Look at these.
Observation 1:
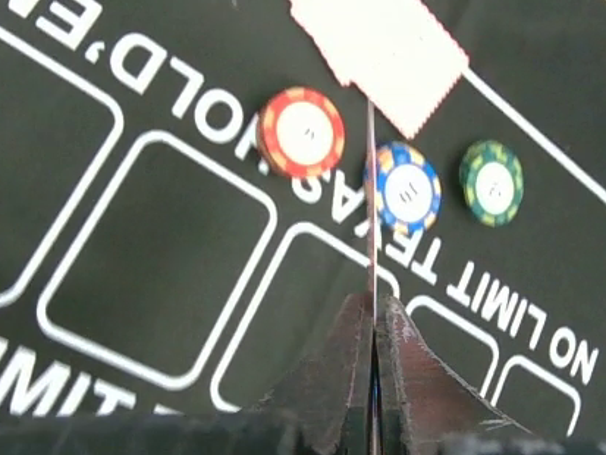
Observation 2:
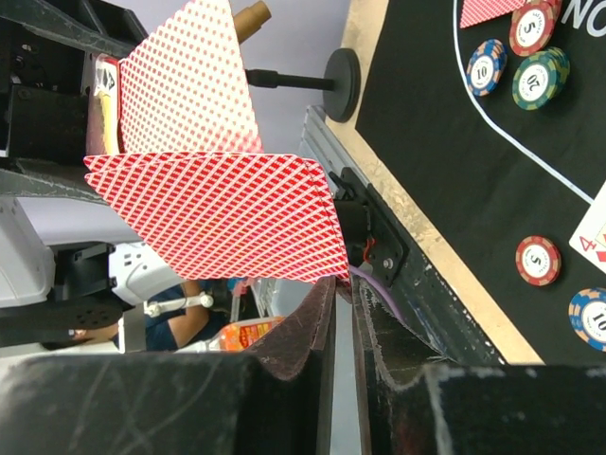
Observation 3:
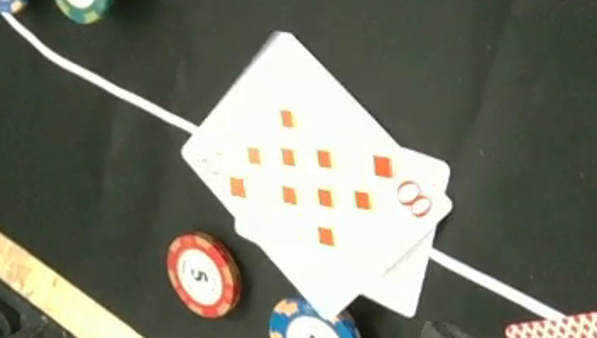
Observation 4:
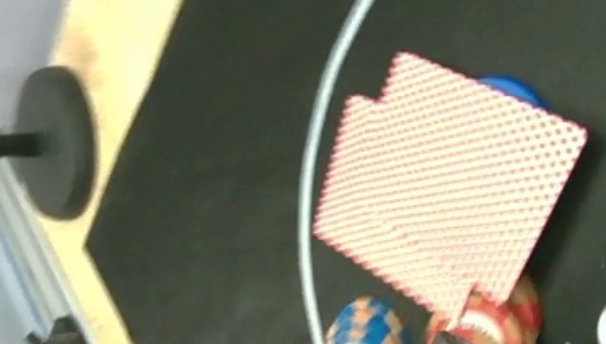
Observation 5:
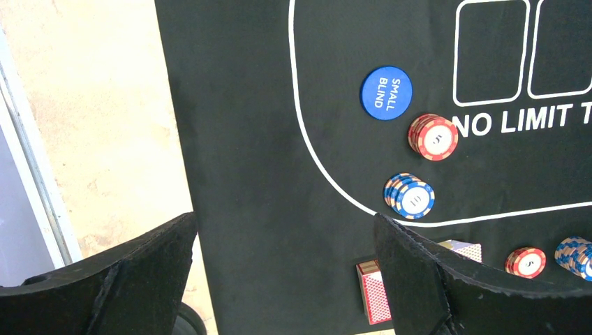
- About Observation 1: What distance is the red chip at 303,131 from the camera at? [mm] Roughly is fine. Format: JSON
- {"value_mm": 289}
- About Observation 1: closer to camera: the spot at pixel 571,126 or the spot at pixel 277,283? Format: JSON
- {"value": "spot at pixel 277,283"}
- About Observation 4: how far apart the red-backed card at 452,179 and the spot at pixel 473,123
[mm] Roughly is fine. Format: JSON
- {"value_mm": 22}
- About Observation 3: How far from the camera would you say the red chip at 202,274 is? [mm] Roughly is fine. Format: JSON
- {"value_mm": 324}
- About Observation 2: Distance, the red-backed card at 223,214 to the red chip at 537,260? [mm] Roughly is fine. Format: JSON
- {"value_mm": 274}
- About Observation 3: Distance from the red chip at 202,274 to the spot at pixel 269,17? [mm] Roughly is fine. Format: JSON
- {"value_mm": 117}
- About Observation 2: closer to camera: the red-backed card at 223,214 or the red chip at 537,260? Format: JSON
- {"value": "red-backed card"}
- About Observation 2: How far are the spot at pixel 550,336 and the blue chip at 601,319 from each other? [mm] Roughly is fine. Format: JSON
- {"value_mm": 61}
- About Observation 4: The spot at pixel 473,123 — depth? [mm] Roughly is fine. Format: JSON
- {"value_mm": 260}
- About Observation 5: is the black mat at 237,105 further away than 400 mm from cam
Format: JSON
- {"value": false}
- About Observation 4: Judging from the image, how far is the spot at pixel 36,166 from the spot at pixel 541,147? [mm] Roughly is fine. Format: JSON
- {"value_mm": 385}
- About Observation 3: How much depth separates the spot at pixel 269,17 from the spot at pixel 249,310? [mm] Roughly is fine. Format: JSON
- {"value_mm": 49}
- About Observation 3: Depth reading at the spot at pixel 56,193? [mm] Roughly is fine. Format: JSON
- {"value_mm": 391}
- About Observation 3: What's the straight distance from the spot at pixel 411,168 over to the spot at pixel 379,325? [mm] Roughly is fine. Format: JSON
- {"value_mm": 67}
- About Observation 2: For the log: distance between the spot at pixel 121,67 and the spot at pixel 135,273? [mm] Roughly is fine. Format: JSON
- {"value_mm": 373}
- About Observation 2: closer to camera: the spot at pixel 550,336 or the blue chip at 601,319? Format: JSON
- {"value": "blue chip at 601,319"}
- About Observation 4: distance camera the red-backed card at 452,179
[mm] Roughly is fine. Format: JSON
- {"value_mm": 264}
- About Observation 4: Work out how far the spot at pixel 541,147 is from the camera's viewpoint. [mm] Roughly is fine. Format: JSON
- {"value_mm": 239}
